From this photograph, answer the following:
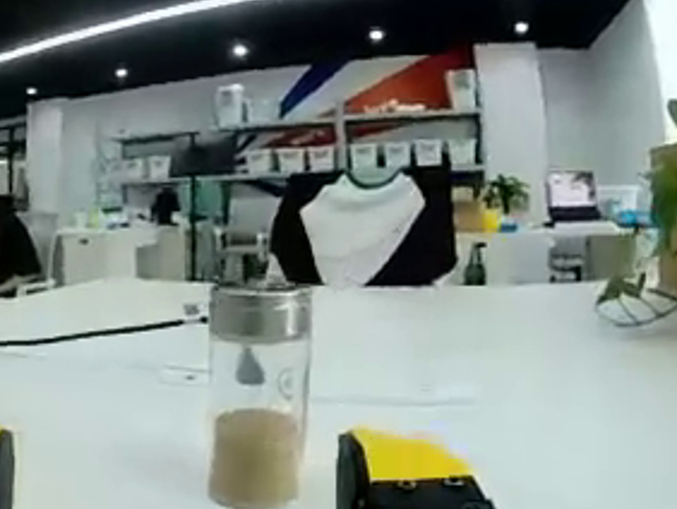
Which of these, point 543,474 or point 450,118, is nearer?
point 543,474

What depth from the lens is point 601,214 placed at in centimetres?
298.8

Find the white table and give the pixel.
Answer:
(613,450)

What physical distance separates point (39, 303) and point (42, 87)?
5031 millimetres

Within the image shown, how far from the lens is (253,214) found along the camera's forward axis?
5175mm

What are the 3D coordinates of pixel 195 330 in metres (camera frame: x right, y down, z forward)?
(-0.188, 0.103, 0.657)

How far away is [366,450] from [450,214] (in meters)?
0.996

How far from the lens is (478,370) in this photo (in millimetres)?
499

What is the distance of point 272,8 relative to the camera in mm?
4451

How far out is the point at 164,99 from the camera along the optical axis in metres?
5.026

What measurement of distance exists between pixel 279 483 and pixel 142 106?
541.1 centimetres

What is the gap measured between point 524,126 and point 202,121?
336.1 centimetres

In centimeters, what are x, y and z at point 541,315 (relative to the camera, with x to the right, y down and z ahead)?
(31.4, 9.4, 72.6)

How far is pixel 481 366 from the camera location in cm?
51.0

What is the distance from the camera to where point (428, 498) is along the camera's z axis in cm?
8.3

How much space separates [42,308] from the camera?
73.9 centimetres

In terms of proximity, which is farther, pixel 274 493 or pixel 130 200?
pixel 130 200

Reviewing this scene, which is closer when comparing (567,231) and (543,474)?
(543,474)
